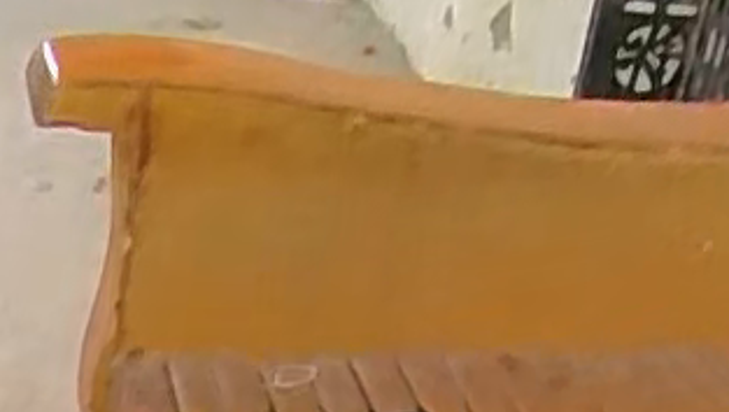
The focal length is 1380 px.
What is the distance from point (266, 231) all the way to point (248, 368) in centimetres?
7.4

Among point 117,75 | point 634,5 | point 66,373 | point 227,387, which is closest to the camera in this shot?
point 117,75

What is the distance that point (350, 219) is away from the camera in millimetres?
722

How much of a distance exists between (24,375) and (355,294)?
2.149 feet

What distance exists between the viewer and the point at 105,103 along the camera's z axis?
0.663 m

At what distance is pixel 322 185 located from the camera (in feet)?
2.316

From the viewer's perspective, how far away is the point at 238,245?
728 millimetres

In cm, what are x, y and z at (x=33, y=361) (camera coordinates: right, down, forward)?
(-32.0, 15.1, 132.5)

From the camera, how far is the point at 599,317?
2.596ft

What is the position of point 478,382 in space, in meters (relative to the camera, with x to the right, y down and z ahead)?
(0.061, 0.095, 0.741)

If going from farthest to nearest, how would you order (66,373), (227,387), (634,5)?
(66,373), (634,5), (227,387)

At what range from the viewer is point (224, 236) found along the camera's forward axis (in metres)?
0.721

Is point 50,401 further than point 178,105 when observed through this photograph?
Yes

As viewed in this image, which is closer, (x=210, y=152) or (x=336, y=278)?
(x=210, y=152)

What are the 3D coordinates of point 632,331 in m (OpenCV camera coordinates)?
(0.154, 0.073, 0.800)

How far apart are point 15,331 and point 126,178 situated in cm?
72.9

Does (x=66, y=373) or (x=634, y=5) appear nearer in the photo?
(x=634, y=5)

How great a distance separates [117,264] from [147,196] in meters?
0.041

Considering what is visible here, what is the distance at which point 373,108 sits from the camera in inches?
27.91

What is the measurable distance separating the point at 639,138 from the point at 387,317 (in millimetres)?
170

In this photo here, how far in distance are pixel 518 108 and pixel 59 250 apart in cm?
95.8

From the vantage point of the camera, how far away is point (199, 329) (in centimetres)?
76.5

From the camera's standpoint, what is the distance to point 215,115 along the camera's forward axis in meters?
0.667
